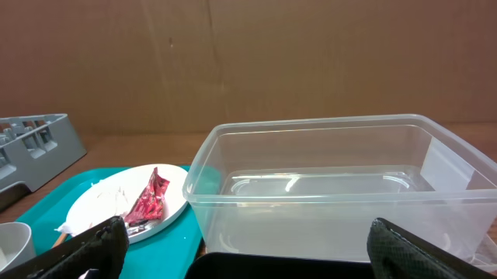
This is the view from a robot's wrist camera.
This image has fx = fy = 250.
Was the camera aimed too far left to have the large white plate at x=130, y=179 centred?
no

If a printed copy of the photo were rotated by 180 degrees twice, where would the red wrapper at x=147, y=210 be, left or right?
left

